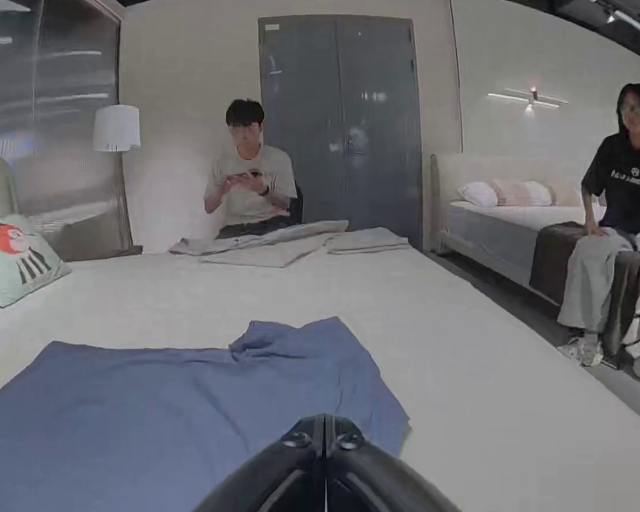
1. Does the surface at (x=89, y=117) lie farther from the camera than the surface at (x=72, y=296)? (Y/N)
Y
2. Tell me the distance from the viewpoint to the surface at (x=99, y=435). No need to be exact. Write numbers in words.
thirty-three centimetres
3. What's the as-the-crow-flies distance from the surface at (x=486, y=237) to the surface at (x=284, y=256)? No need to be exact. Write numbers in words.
one hundred sixty-nine centimetres
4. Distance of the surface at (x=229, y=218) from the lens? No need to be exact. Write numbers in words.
one hundred seventy-six centimetres
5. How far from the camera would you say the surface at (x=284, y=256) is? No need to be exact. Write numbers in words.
one hundred eleven centimetres
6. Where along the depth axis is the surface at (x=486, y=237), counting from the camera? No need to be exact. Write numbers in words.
two hundred eighteen centimetres
